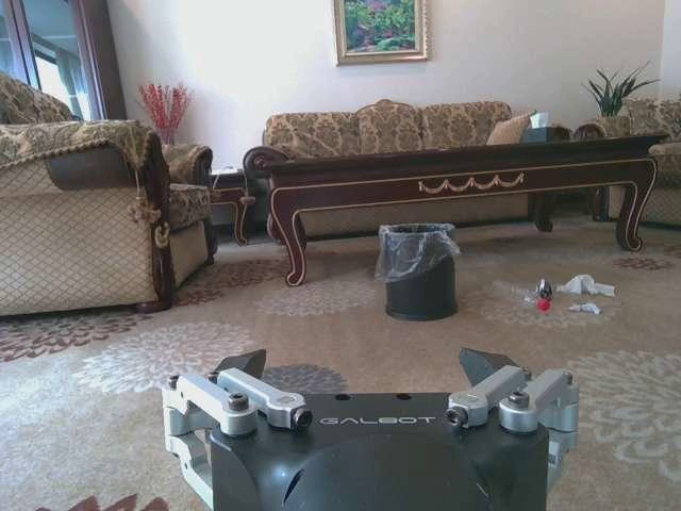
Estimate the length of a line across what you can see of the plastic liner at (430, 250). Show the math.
Real span ≈ 22.3 cm
Edge pixels: (380, 254), (459, 248)
Span in the image = √((459 - 380)² + (254 - 248)²) = 79 px
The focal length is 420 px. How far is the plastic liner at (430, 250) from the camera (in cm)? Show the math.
Depth = focal length × real span / span in the image = 420 × 22.3 / 79 = 118.6 cm
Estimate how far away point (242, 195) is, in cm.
283.7
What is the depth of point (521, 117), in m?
3.029
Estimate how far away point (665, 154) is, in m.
2.127
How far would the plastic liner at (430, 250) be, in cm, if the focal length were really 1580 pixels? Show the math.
Depth = focal length × real span / span in the image = 1580 × 22.3 / 79 = 446.0 cm
